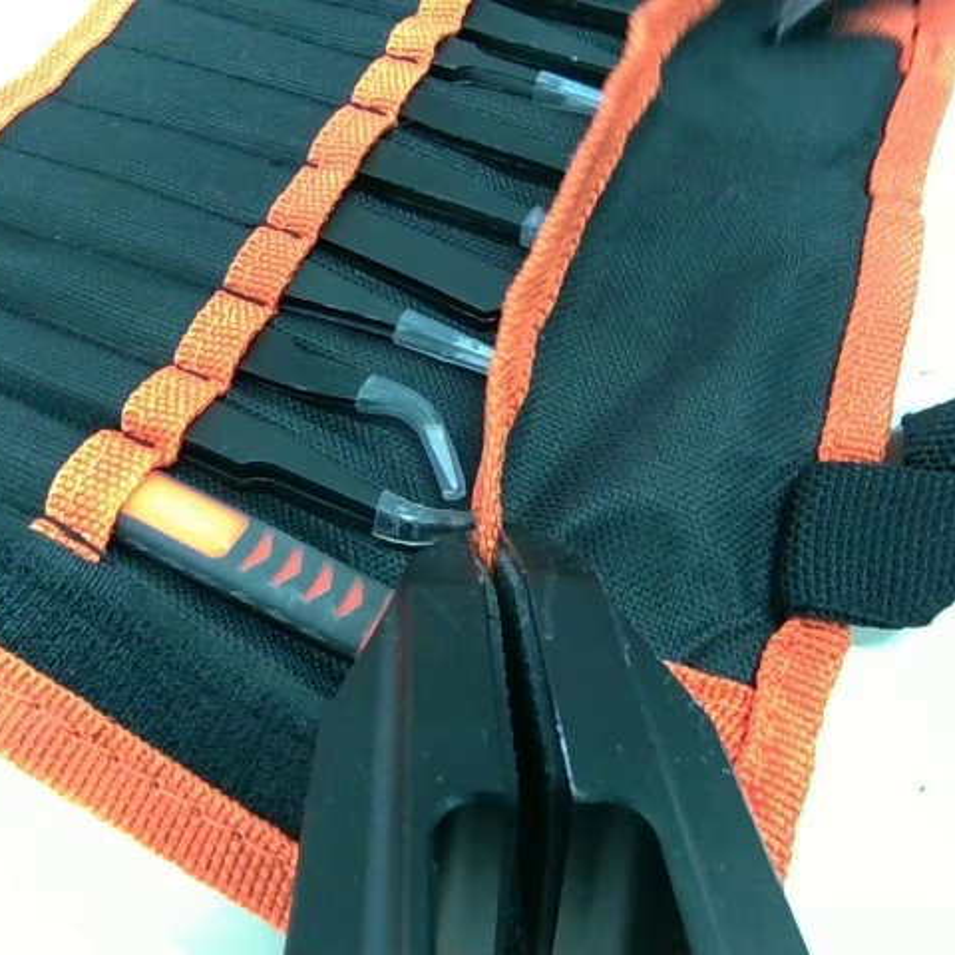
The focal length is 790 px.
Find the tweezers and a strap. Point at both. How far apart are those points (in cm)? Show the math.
Tweezers: at (400, 339), depth ≈ 12.3 cm
Strap: at (928, 498), depth ≈ 10.2 cm
Offset across the image ≈ 7.4 cm
Depth offset = 12.3 - 10.2 = 2.1 cm
Straight-line distance = sqrt(offset across the image^2 + depth offset^2) = sqrt(7.4^2 + 2.1^2) = 7.7 cm
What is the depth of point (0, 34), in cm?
15.4
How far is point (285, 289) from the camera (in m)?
0.127
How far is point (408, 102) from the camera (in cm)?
14.9
